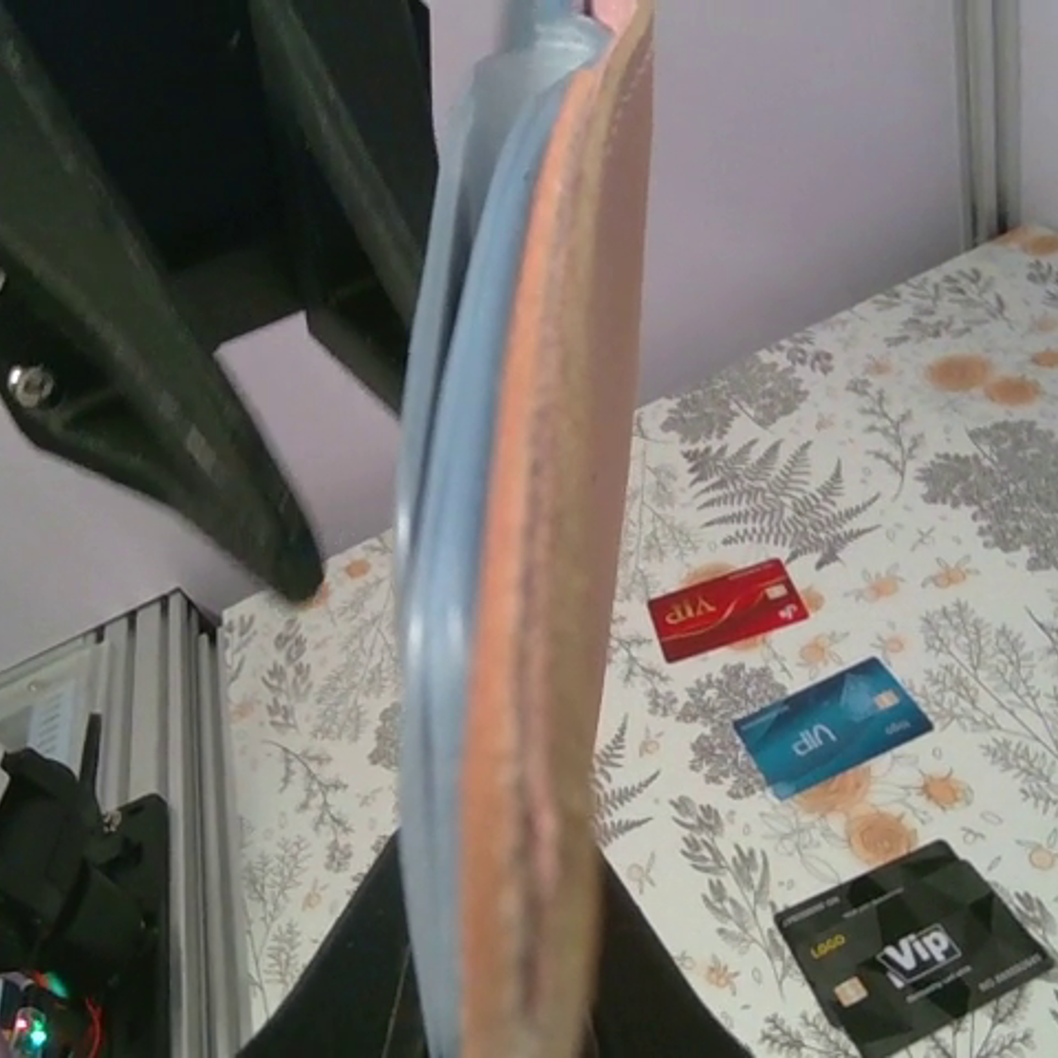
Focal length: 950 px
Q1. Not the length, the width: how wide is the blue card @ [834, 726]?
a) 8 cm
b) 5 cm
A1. b

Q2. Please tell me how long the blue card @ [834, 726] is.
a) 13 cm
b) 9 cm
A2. b

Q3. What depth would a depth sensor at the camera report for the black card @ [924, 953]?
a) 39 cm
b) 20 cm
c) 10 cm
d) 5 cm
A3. a

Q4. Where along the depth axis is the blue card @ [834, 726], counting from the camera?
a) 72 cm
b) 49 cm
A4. b

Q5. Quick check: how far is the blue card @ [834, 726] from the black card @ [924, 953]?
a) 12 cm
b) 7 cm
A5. a

